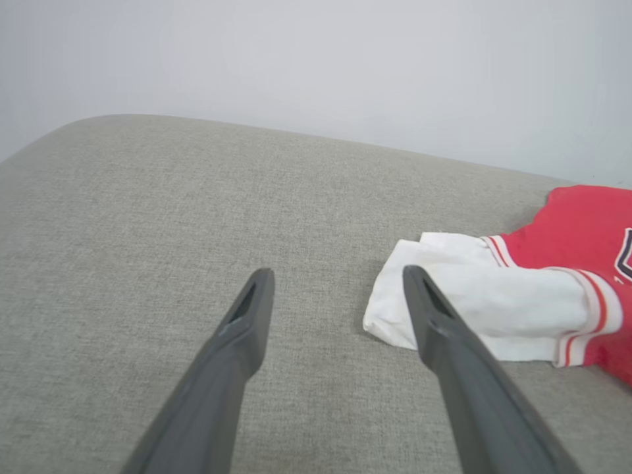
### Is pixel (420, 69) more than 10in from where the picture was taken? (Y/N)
Y.

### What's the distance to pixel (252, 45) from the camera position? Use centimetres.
Approximately 45.5cm.

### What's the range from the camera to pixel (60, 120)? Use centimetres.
Approximately 52.9cm.

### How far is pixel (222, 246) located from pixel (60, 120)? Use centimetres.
Approximately 48.9cm.

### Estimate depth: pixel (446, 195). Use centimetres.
Approximately 31.4cm.

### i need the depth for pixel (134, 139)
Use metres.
Approximately 0.353m.

